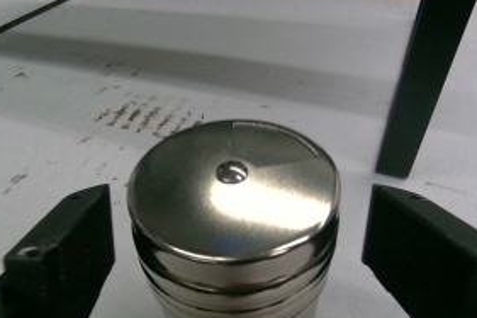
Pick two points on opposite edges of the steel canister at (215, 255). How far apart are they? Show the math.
Real size ≈ 3.7 cm
Edge pixels: (140, 255), (331, 255)
Apparent size = 331 - 140 = 191 px
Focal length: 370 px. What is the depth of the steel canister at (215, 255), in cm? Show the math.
Distance = focal length × real size / apparent size = 370 × 3.7 / 191 = 7.2 cm
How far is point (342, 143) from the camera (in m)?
0.198
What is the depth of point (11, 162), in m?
0.217
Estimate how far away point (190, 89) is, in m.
0.257
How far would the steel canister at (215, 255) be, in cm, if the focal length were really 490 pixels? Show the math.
Distance = focal length × real size / apparent size = 490 × 3.7 / 191 = 9.5 cm
